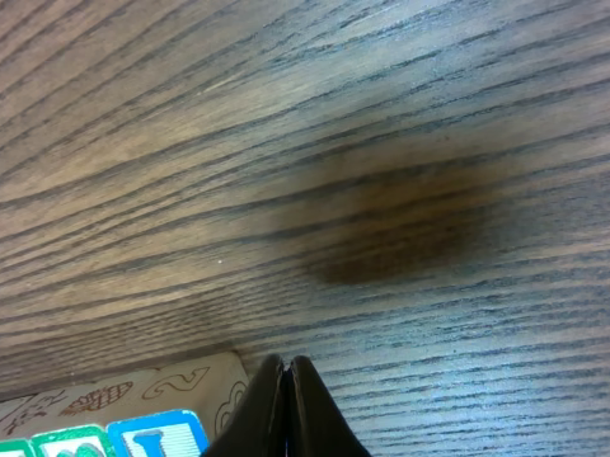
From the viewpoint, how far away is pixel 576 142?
9.7cm

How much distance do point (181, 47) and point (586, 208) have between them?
112mm

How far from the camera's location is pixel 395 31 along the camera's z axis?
0.330ft

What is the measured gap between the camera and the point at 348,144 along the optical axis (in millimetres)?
109

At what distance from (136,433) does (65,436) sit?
2.6cm

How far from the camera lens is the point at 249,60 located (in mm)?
109

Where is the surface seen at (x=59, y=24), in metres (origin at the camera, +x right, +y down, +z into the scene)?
(-0.074, -0.061, 0.119)

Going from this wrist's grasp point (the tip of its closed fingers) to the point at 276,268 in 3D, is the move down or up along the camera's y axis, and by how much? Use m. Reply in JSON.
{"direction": "up", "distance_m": 0.023}

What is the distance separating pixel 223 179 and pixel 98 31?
0.187ft

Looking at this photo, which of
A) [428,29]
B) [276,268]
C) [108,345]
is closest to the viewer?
[428,29]

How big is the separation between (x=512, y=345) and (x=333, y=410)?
6.7cm

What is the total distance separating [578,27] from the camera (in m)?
0.093

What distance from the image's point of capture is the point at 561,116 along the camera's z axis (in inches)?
3.81

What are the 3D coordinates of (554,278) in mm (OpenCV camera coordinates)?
(62, 12, 105)

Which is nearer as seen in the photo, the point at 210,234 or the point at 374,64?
the point at 374,64

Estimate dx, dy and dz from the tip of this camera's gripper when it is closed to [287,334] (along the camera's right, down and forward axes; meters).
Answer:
(0.000, -0.002, 0.030)

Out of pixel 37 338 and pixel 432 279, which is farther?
pixel 37 338

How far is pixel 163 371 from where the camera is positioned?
0.437 feet

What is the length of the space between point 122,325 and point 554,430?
134 millimetres

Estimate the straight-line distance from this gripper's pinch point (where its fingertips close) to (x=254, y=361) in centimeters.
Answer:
3.7

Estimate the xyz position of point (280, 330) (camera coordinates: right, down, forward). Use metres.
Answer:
(-0.008, 0.031, 0.125)

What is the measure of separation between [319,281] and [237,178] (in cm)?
3.8

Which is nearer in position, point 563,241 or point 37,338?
point 563,241

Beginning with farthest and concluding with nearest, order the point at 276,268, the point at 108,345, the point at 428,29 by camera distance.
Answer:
the point at 108,345
the point at 276,268
the point at 428,29

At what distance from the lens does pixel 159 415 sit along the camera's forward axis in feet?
0.342

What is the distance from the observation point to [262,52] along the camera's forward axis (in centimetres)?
10.8

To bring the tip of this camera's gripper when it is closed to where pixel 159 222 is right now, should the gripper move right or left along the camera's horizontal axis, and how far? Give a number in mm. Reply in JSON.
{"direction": "left", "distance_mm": 40}
